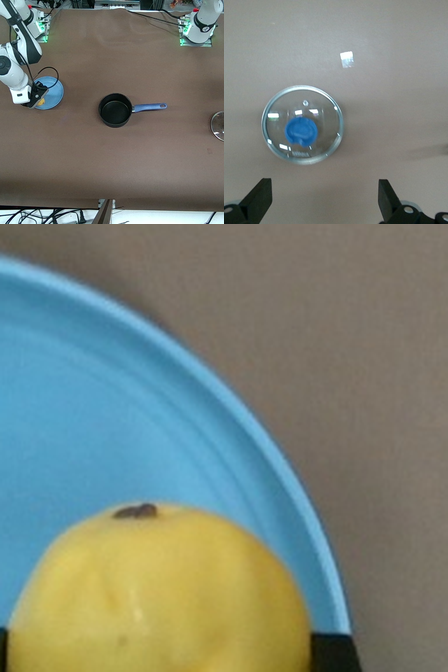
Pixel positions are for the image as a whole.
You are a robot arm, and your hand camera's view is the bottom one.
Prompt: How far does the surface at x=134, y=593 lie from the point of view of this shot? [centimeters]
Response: 14

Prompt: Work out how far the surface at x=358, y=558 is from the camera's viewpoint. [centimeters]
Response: 23

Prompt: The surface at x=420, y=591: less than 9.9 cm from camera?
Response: No.

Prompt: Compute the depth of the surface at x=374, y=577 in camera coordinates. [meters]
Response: 0.23

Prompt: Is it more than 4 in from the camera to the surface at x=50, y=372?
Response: Yes.

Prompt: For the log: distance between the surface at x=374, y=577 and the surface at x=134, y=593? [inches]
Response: 4

